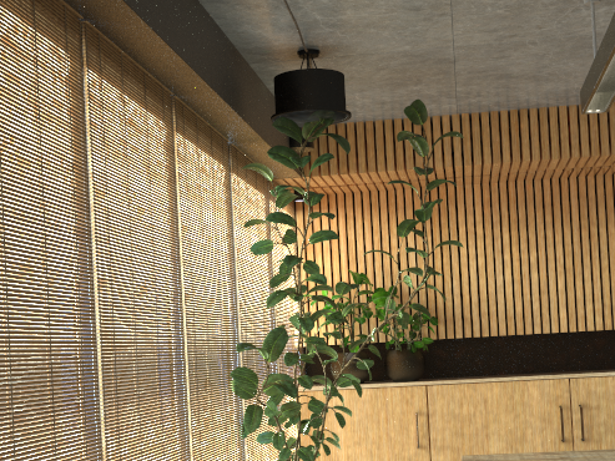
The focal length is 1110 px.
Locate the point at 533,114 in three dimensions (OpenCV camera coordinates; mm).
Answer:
(1862, -956, 9187)

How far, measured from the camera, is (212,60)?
6.31 m

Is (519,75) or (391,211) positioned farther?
(391,211)

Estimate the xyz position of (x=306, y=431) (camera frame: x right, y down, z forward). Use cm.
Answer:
(-1, 155, 841)

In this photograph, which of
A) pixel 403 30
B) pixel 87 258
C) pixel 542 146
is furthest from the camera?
pixel 542 146

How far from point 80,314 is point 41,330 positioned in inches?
16.2

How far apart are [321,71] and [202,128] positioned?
2.69 ft

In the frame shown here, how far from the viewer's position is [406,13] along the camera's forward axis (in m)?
6.47

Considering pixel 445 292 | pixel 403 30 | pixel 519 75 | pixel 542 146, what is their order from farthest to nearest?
1. pixel 445 292
2. pixel 542 146
3. pixel 519 75
4. pixel 403 30

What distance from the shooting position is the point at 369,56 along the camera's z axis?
290 inches

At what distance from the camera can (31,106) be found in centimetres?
424

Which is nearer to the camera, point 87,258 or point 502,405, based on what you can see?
point 87,258

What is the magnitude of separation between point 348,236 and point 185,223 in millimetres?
4206

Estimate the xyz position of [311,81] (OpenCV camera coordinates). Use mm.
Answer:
(25, -913, 6932)

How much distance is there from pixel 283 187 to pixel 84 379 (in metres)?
2.84

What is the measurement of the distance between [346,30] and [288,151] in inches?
36.3

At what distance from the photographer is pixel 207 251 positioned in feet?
22.6

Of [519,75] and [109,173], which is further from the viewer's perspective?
[519,75]

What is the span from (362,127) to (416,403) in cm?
243

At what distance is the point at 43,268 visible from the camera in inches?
165

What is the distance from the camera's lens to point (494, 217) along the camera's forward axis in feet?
33.7

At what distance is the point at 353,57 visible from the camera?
7.38m

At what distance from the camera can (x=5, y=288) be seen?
12.6 ft
